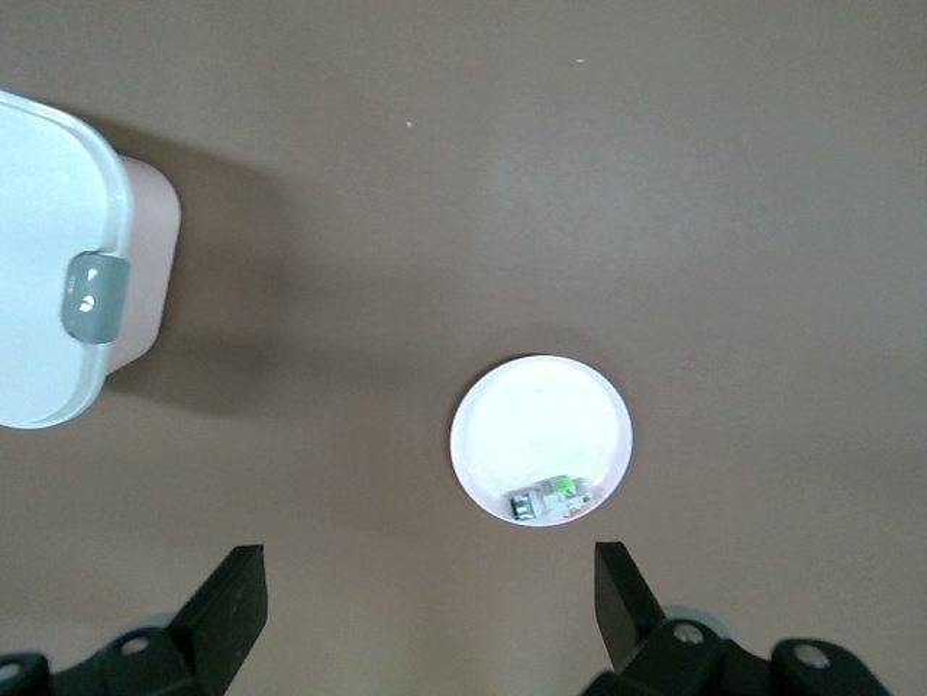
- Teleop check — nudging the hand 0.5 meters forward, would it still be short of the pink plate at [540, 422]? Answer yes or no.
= No.
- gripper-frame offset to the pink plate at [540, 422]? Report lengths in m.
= 0.092 to the right, 0.064 down, 0.415 forward
